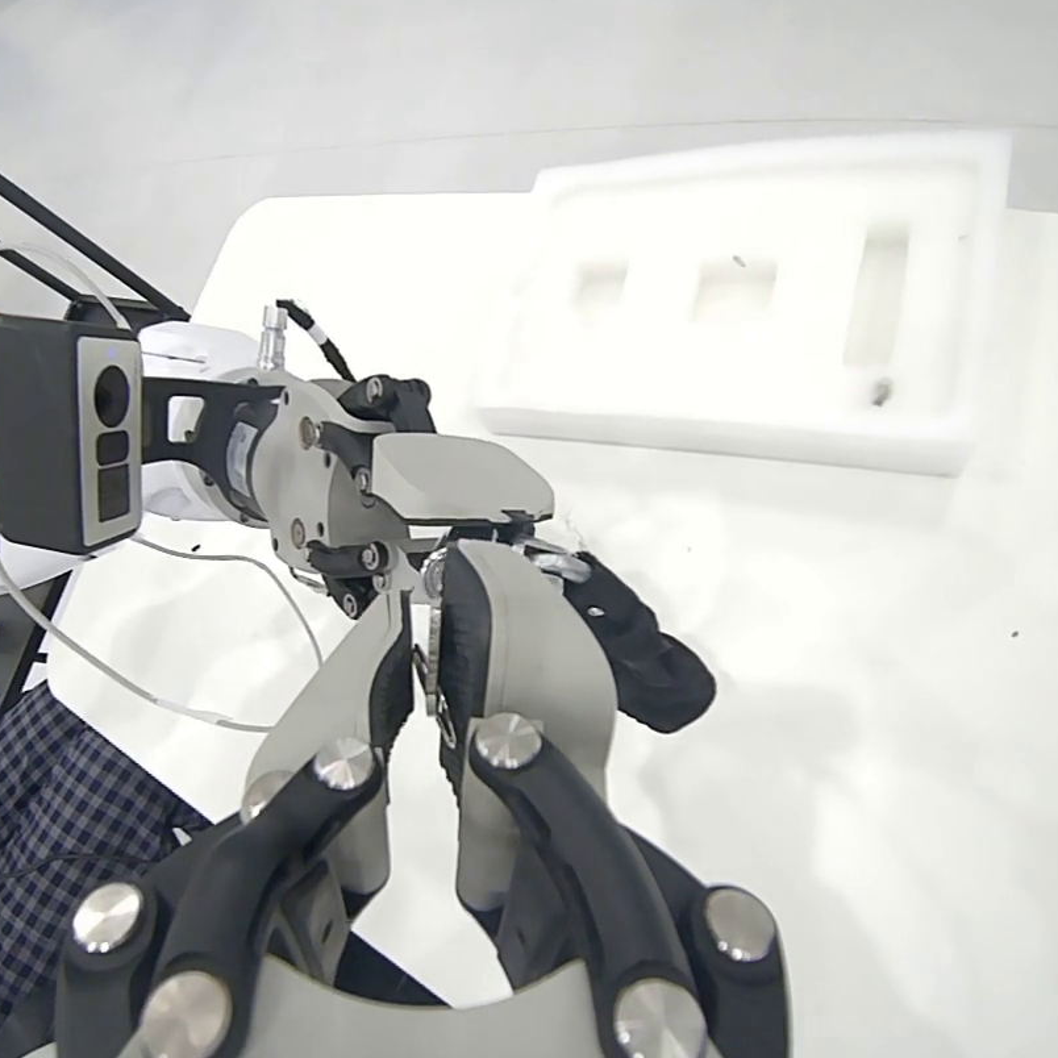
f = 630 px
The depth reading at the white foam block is 40 cm.
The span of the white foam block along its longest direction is 30 cm.
